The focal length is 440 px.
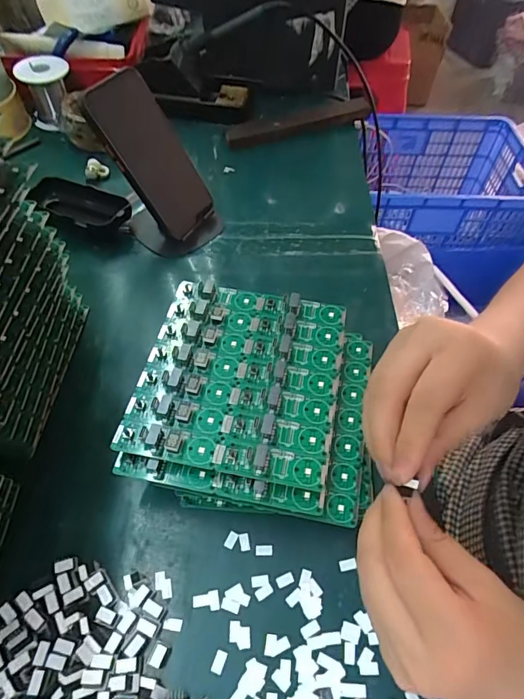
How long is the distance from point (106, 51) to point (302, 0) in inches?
10.45

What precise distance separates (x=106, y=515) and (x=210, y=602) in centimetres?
9.5

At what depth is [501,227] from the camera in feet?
3.848

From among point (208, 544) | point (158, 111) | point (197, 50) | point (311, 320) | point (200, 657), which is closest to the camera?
point (200, 657)

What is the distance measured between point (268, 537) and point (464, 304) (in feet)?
2.873

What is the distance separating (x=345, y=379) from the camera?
341 mm

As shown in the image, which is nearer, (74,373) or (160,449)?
(160,449)

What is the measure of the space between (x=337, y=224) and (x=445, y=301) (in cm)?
60.8

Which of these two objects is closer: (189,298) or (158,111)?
(189,298)

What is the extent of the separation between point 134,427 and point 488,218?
3.846 feet

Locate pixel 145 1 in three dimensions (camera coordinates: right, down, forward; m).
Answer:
(-0.140, -0.420, 0.534)

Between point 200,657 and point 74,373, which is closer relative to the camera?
point 200,657

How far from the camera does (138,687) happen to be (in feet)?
0.803

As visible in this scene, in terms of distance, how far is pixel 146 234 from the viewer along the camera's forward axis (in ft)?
1.516

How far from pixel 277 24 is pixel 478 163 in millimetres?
1185

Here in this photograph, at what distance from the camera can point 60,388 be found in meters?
0.368

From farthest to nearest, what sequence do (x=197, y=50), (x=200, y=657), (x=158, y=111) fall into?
(x=197, y=50), (x=158, y=111), (x=200, y=657)

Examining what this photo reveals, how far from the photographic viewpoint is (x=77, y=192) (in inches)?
18.78

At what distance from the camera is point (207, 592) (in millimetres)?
282

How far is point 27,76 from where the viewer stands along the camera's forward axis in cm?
51.3

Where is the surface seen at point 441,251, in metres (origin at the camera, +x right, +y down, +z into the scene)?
(0.507, -0.276, 1.224)

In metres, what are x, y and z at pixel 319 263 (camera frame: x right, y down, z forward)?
(0.060, -0.089, 0.453)

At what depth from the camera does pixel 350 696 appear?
0.251 meters
